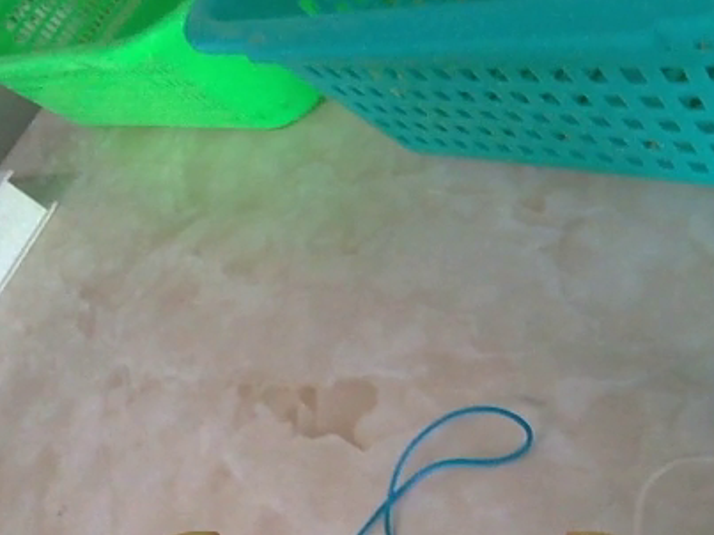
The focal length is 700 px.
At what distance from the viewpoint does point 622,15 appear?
13.8 centimetres

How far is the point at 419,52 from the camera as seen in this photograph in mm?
179

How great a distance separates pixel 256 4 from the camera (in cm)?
28.0

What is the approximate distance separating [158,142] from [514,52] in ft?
1.228

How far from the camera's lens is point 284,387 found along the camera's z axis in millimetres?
288

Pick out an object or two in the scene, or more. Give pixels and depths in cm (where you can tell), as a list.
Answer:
- green basket (124,15): 62.5 cm
- perforated teal basket (585,68)

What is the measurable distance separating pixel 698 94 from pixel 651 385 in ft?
0.275

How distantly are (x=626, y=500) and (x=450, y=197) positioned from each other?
14.7 centimetres

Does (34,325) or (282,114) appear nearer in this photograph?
(282,114)

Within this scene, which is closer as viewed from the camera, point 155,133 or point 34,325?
point 34,325

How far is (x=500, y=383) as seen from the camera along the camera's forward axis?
0.230 meters

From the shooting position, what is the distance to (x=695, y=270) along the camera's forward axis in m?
0.213

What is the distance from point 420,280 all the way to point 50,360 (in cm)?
24.6

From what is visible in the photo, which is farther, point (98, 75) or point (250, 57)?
point (98, 75)

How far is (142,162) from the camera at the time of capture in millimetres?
488

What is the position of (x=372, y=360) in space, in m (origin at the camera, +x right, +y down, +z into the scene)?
(0.006, 0.036, 0.269)

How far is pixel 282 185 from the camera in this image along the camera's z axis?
372mm

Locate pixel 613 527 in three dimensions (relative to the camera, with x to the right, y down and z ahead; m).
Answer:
(0.071, 0.071, 0.184)
